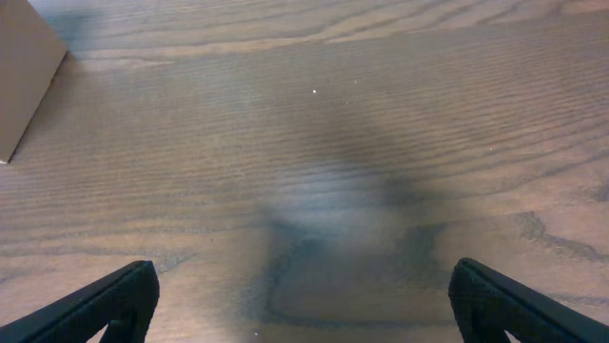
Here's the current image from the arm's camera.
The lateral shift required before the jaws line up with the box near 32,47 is 230 millimeters to the left.
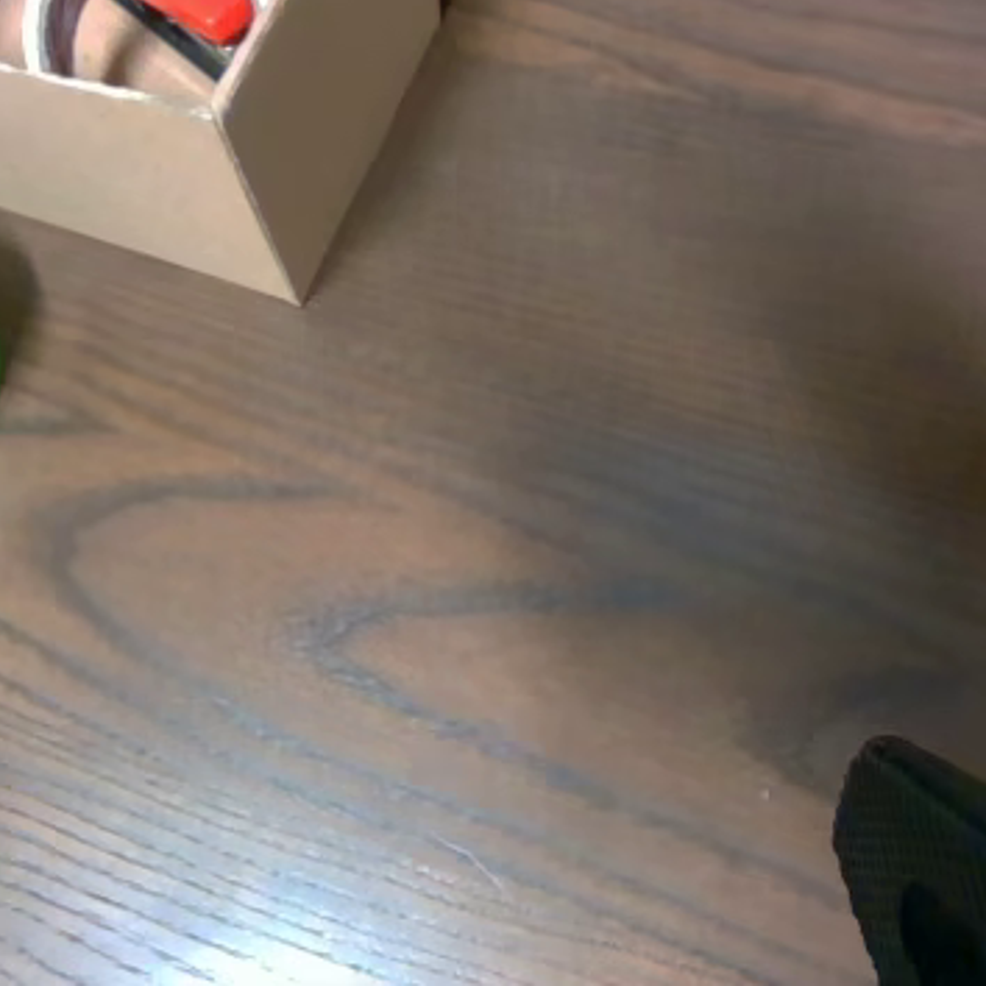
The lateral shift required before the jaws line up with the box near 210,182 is 56 millimeters to the left.
